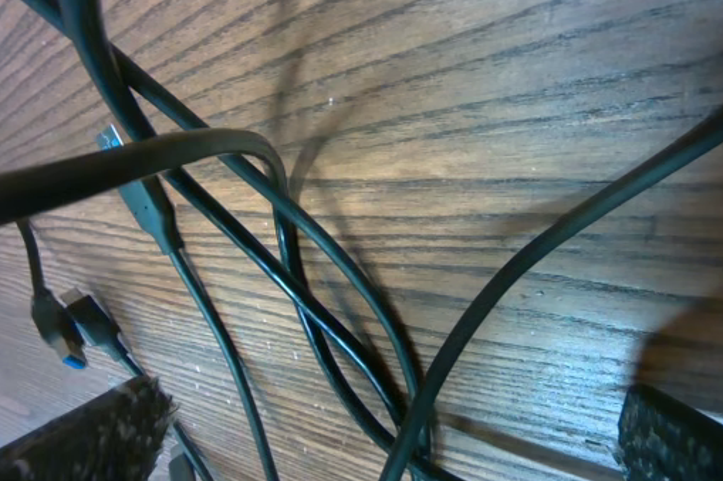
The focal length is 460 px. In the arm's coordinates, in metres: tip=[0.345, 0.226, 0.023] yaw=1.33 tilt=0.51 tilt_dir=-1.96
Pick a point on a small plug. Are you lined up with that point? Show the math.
Small plug: pixel (54, 322)
Going straight down, the gripper lands at: (451, 340)
Error right in the image ≈ -0.197 m
Error up in the image ≈ -0.048 m (measured in the arm's xy plane; from this camera angle, the point appears above the landing spot)
Image right, in the arm's axes = (cos(yaw), sin(yaw)) = (cos(1.33), sin(1.33)) = (0.238, 0.971)
Image up, in the arm's axes = (-sin(yaw), cos(yaw)) = (-0.971, 0.238)
Move = error right × image right + error up × image up = -0.197 × (0.238, 0.971) + (-0.048) × (-0.971, 0.238) = (0.000, -0.203) m
Goal = tip + move = (0.345, 0.226) + (0.000, -0.203) = (0.345, 0.023) m
Distance to move = √(0.000² + (-0.203)²) = 0.203 m
Lined up (within 0.02 m)? 0.203 ≥ 0.02, so no
